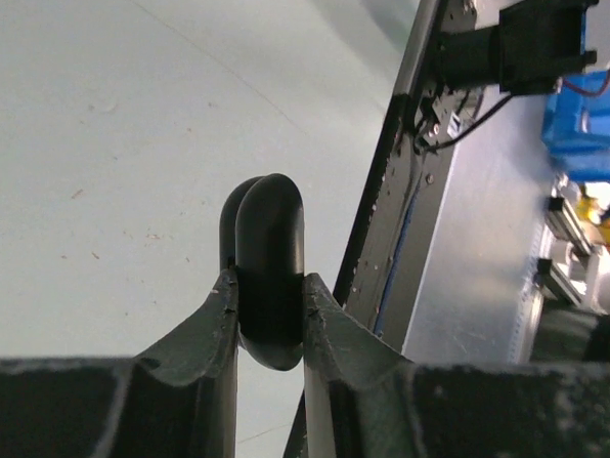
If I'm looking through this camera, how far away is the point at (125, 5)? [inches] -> 10.0 inches from the camera.
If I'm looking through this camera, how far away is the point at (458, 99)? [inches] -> 20.8 inches from the camera.
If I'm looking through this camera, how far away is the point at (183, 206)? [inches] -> 11.5 inches from the camera.
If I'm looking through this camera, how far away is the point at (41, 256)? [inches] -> 9.1 inches from the camera.
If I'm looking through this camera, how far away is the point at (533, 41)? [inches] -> 16.3 inches from the camera.
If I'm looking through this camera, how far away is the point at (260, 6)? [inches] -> 12.8 inches from the camera.
